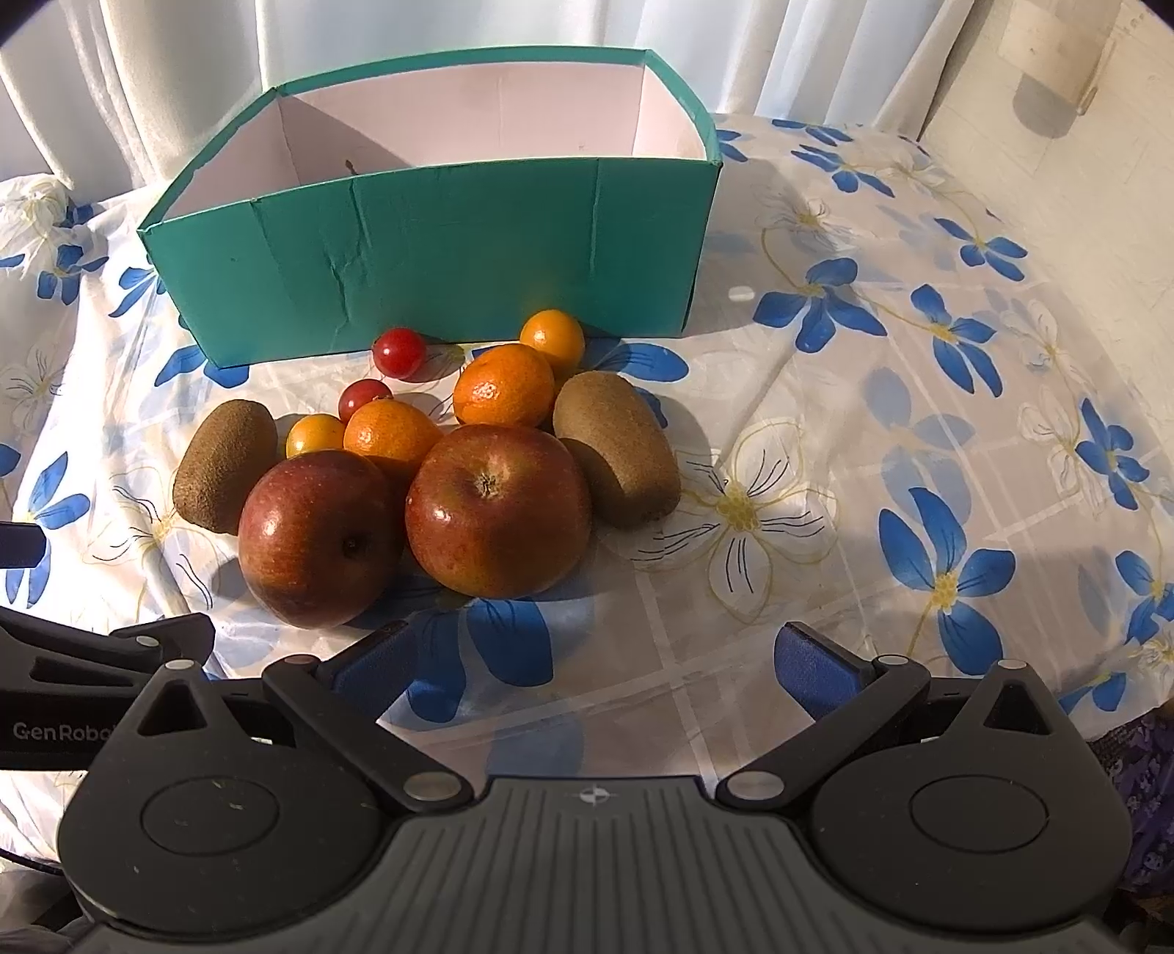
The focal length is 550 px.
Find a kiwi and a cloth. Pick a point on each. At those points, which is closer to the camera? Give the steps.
Kiwi: pixel (605, 422), depth ~ 21.6 cm
Cloth: pixel (915, 461), depth ~ 25.7 cm
Depths: 21.6 < 25.7
Closer: kiwi
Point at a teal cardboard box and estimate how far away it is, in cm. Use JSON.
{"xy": [450, 197], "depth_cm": 19.5}
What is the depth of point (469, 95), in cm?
30.8
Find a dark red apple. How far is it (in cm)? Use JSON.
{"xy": [320, 534], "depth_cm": 16.2}
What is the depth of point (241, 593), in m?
0.204
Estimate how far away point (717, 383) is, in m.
0.271
